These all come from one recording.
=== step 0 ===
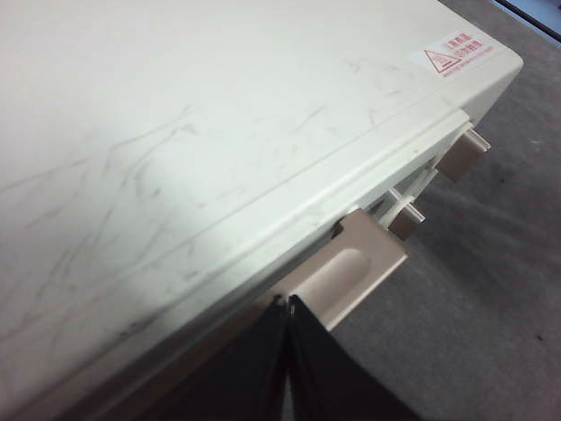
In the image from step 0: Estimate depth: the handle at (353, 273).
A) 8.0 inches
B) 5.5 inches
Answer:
B
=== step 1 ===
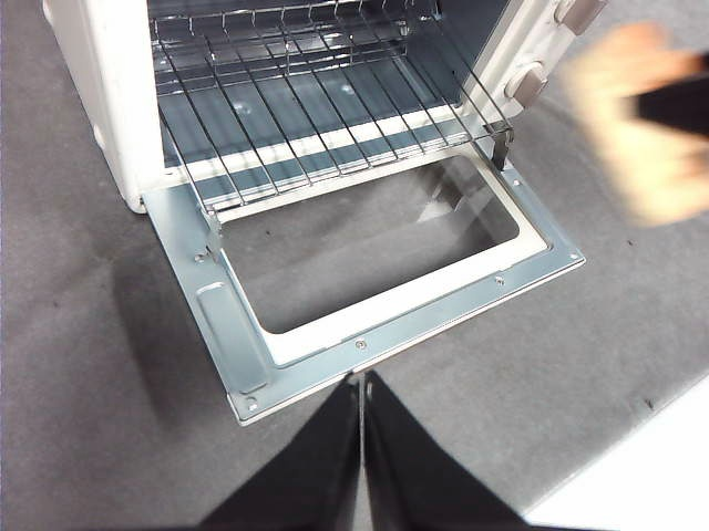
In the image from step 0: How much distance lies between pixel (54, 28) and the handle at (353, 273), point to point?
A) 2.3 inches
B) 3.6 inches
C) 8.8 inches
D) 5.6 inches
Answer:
D
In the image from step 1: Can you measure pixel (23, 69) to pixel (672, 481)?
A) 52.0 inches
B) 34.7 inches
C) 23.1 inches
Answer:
C
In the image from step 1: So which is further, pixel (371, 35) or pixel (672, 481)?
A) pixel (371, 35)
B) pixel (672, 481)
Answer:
A
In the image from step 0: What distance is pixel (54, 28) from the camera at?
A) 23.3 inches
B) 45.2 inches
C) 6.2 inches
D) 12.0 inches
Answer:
C
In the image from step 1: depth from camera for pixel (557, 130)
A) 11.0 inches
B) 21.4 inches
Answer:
B
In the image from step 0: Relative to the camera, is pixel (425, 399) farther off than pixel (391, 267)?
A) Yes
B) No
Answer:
A
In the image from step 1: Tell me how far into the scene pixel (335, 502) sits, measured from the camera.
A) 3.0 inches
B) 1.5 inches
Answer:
A
